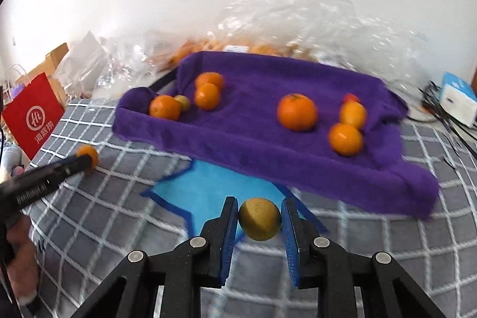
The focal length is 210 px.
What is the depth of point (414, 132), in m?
0.228
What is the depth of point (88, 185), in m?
0.179
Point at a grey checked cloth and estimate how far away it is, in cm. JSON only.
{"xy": [98, 218], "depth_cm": 15.3}
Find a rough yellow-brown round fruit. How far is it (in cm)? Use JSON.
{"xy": [260, 218], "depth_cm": 10.4}
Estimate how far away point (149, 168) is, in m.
0.199
